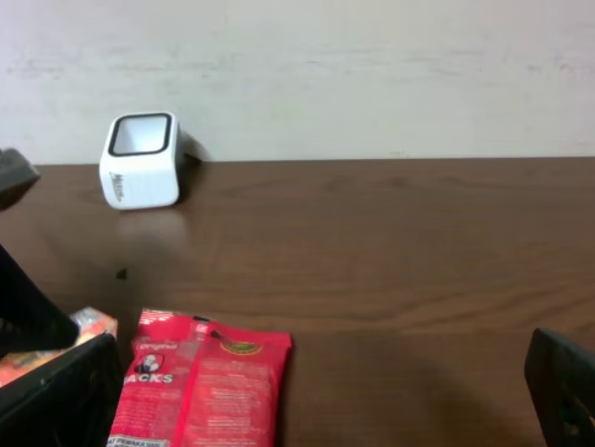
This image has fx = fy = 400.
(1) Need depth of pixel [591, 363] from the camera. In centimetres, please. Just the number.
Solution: 7.3
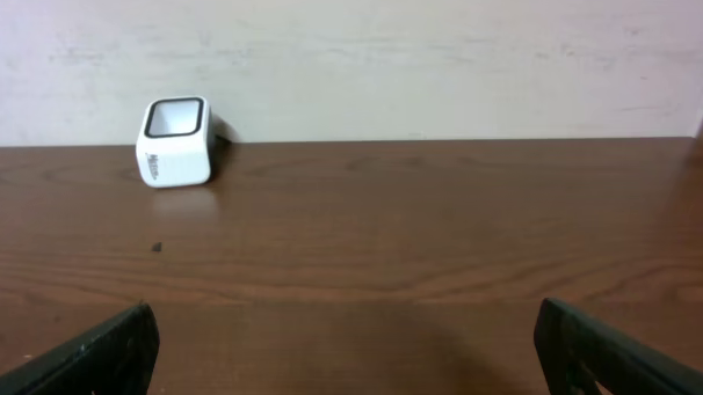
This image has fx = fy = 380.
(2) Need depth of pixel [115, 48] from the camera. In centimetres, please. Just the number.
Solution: 53.7
